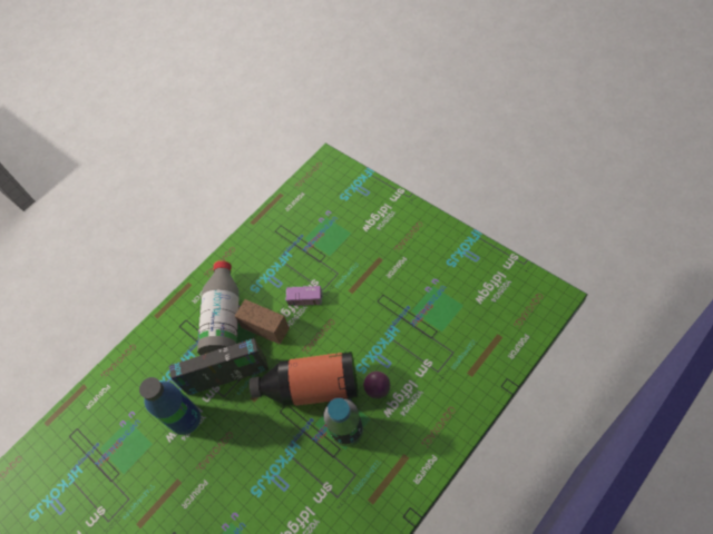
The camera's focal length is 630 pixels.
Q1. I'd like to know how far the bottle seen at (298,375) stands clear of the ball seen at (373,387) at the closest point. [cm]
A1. 1

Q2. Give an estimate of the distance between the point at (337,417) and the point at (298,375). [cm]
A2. 10

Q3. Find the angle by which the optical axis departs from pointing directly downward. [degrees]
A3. 31

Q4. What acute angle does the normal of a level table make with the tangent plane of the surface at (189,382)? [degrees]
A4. 0

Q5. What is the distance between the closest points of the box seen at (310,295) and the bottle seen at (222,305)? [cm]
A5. 8

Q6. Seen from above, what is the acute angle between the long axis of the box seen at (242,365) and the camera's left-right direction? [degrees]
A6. 17

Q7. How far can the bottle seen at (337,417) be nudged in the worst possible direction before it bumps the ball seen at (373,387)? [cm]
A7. 3

